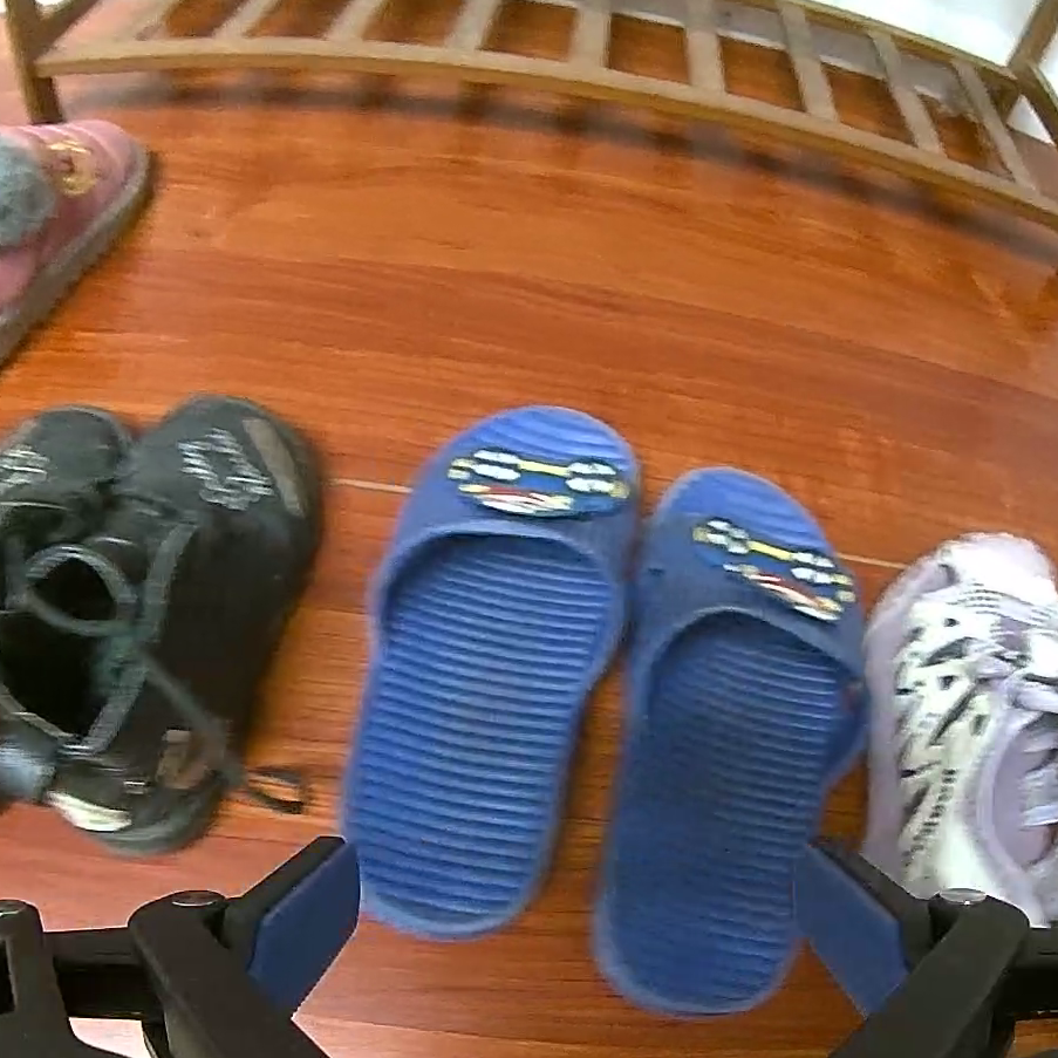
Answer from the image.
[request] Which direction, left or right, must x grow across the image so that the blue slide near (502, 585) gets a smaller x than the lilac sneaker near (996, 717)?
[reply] Right
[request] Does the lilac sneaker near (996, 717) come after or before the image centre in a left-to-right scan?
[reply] After
